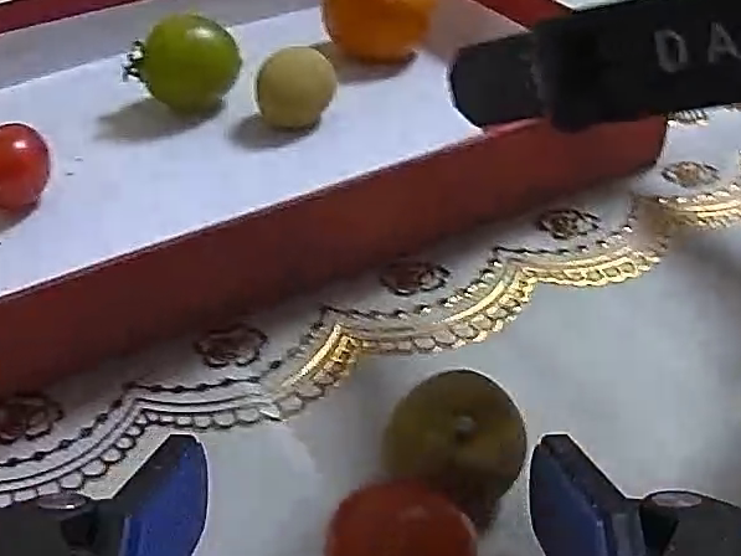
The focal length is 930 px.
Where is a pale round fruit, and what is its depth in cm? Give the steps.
Pixel: (296, 85)
Edges: (294, 46), (294, 132)
Size in the image = 132 - 46 = 86 px
Actual size ≈ 2.9 cm
Distance = focal length × actual size / size in the image = 930 × 2.9 / 86 = 31.4 cm
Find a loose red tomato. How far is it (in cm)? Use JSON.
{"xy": [401, 550], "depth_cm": 15.1}
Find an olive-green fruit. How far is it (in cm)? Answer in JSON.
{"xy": [457, 432], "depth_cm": 17.2}
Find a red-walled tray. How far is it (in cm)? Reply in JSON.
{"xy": [82, 333], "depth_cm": 20.8}
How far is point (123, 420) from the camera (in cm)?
20.6
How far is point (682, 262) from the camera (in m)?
0.252
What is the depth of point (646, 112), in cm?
15.2
